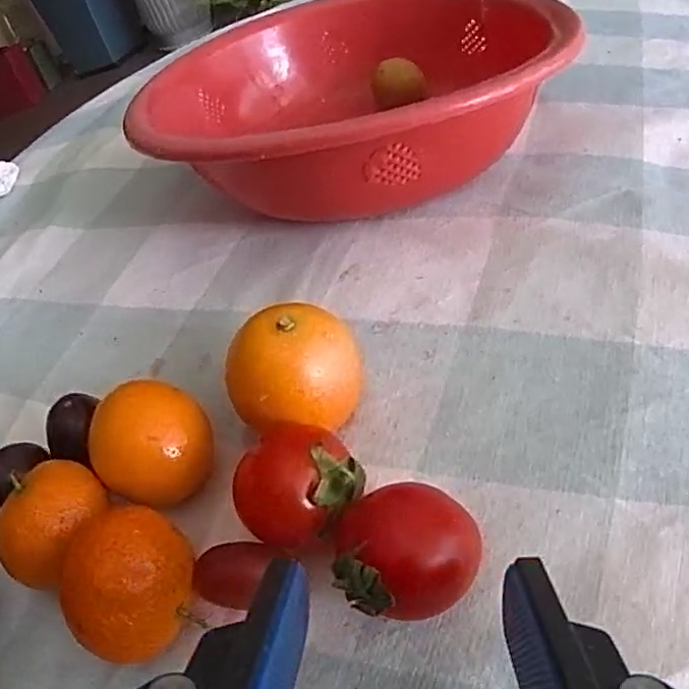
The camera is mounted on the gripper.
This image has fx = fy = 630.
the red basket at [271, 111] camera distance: 30 centimeters.
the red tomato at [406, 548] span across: 3 centimeters.
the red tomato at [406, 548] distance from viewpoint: 13 centimeters.
